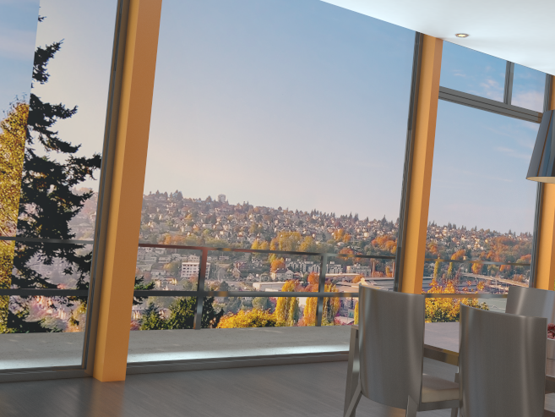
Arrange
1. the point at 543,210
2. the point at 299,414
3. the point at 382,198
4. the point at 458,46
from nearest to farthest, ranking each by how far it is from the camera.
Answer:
the point at 299,414 < the point at 382,198 < the point at 458,46 < the point at 543,210

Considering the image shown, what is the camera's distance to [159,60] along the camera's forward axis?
5735mm

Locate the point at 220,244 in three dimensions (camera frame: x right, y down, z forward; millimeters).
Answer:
(-460, 295, 6140)

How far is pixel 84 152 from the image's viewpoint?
5.43 meters

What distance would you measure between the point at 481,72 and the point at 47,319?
511 centimetres

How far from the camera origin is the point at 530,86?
27.8 ft

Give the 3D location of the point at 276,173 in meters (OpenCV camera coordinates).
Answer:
(-0.01, -0.30, 6.43)

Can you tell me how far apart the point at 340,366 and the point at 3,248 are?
306 cm

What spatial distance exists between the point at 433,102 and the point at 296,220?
1899mm

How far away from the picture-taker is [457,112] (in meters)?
7.74

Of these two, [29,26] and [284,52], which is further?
[284,52]

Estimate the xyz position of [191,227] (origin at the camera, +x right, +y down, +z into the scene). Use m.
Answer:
(-0.68, 0.15, 5.97)

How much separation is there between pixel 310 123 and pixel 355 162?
0.63 m

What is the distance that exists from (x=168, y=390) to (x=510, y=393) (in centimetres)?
280

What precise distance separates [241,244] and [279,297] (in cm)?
62

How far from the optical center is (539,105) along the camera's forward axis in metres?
8.57

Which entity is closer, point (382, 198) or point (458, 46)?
point (382, 198)

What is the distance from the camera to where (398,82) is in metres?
7.23

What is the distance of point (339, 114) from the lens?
6806 mm

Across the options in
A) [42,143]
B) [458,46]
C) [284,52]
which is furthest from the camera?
[458,46]

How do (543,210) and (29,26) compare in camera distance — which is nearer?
(29,26)

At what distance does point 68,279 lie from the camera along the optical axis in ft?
17.8

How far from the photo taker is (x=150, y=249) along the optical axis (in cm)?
577
